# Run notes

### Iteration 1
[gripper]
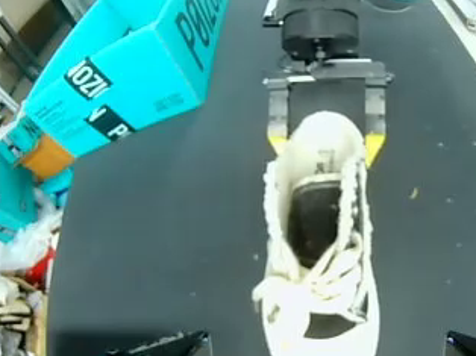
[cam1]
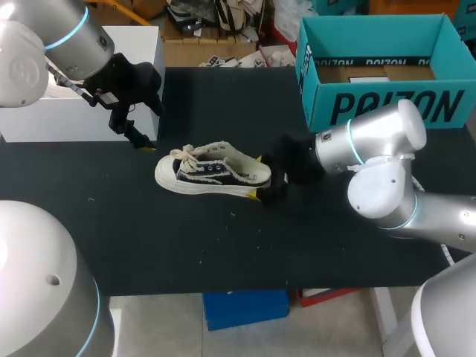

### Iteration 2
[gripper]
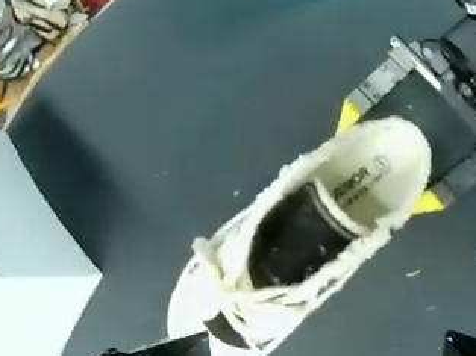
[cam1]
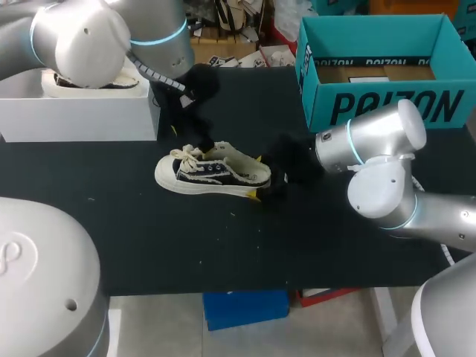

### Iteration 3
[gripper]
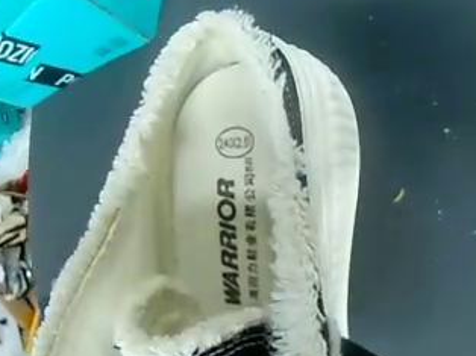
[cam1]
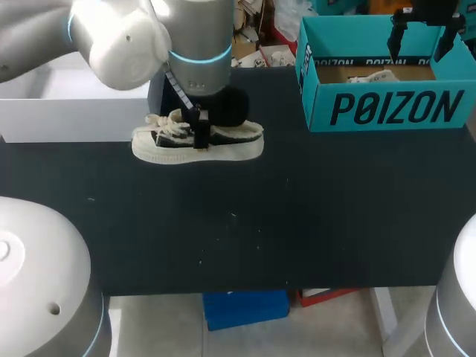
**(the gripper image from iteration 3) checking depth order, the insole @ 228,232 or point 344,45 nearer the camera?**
the insole @ 228,232

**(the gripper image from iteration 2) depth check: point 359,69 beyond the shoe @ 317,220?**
yes

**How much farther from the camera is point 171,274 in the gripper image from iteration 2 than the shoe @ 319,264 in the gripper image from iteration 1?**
8.1 cm

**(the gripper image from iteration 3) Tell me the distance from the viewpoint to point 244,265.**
approx. 10.4 cm

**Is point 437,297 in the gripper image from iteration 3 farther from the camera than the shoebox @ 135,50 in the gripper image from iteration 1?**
no

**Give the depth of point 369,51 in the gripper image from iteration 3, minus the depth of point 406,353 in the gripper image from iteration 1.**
5.1 cm

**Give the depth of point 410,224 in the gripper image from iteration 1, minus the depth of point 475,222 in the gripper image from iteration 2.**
3.9 cm

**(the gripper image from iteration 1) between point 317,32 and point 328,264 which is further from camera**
point 317,32

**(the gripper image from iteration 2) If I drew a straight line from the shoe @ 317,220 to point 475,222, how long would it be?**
approx. 16.9 cm

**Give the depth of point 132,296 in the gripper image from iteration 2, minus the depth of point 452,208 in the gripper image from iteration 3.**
6.8 cm

